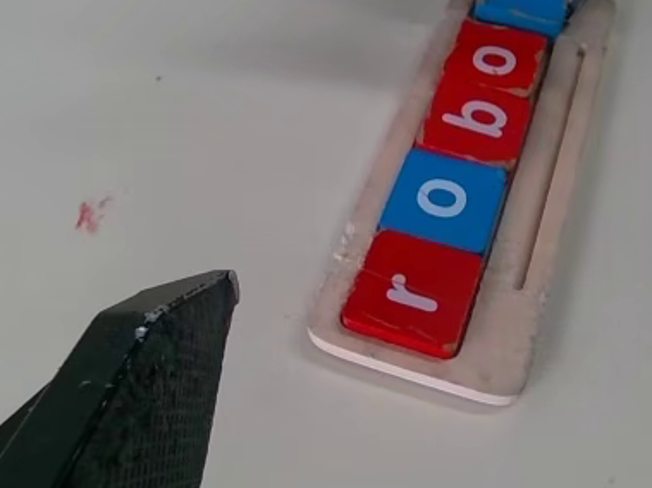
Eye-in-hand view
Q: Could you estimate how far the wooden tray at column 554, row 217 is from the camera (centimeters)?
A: approximately 19.2 centimeters
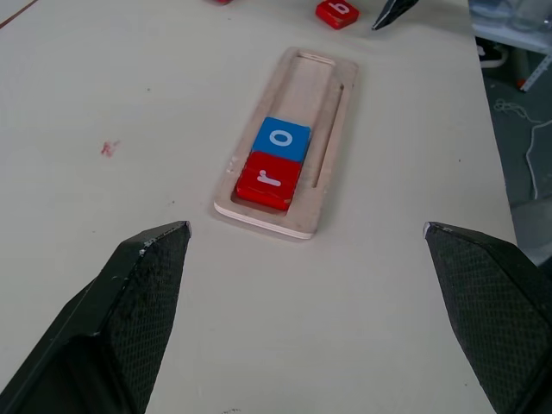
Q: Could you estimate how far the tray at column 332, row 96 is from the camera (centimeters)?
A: approximately 24.4 centimeters
